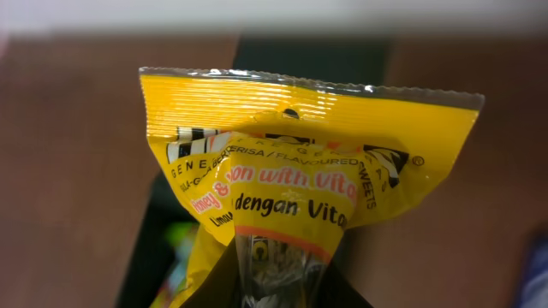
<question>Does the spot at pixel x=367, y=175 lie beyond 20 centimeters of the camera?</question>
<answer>No.</answer>
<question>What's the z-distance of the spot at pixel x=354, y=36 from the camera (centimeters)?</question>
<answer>32.2 centimeters.</answer>
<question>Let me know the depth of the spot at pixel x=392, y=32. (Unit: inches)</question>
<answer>12.1 inches.</answer>
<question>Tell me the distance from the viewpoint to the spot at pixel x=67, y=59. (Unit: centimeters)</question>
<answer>52.1 centimeters.</answer>
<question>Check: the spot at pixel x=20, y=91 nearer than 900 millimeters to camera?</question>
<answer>Yes.</answer>
